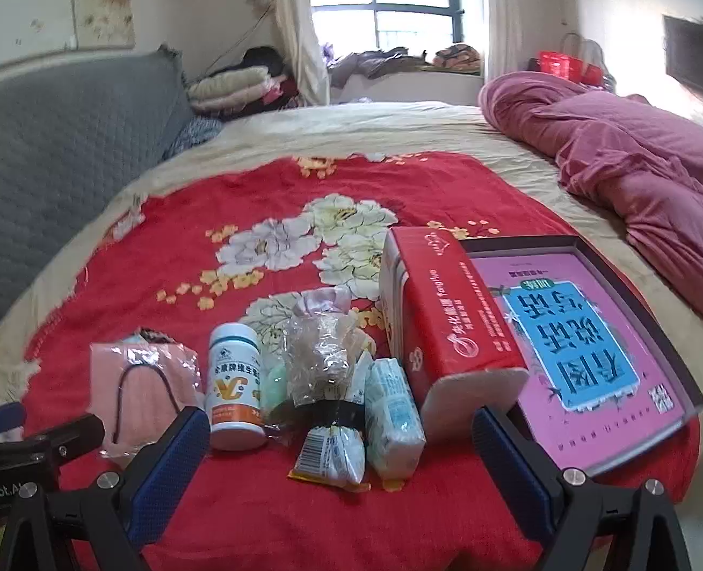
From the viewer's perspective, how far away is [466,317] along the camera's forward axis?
22.0cm

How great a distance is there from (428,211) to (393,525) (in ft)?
1.52

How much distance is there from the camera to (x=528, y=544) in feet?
0.48

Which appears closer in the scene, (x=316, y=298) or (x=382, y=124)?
(x=316, y=298)

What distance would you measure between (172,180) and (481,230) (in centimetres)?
84.0

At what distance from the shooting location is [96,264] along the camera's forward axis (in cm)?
50.7

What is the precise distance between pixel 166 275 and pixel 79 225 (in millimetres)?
589

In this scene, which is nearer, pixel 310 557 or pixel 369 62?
pixel 310 557

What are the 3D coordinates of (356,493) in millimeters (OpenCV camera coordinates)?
(4, 139, 190)

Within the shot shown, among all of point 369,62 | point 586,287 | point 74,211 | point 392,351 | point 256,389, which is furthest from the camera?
point 369,62

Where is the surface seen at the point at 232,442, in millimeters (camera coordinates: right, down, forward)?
(-92, 120, 221)

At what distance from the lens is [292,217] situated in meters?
0.54

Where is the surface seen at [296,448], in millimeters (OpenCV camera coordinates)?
(-42, 123, 226)

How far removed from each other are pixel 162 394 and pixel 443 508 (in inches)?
8.84

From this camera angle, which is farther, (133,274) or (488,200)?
(488,200)

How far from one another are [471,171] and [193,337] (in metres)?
0.63

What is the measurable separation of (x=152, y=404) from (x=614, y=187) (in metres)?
0.78

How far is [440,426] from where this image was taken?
0.21 metres

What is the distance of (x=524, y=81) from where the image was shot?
2.756 ft

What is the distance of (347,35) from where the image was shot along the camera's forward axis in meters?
2.66

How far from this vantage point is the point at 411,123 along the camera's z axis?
116.4cm

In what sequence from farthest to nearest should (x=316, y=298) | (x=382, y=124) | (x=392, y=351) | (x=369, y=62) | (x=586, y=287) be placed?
1. (x=369, y=62)
2. (x=382, y=124)
3. (x=586, y=287)
4. (x=316, y=298)
5. (x=392, y=351)

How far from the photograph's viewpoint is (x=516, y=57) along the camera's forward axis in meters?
2.30
